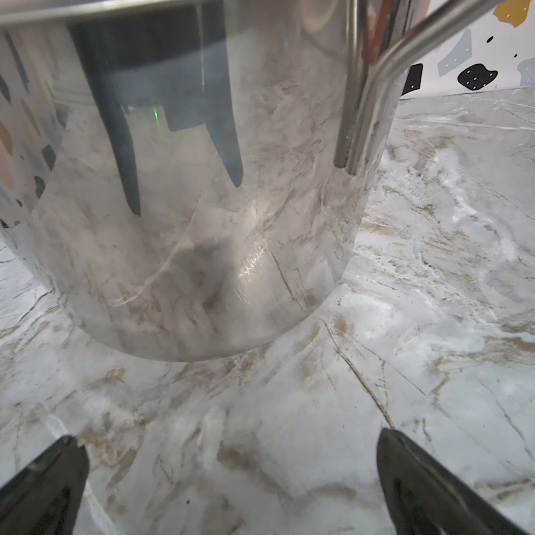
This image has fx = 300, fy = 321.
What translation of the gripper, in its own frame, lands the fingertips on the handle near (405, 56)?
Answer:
Right 2.2 in, up 4.1 in, forward 2.1 in.
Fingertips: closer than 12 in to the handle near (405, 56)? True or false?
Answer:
True.
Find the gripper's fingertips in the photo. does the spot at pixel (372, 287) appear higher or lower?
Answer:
Higher.
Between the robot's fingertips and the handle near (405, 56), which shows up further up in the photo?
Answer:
The handle near (405, 56).
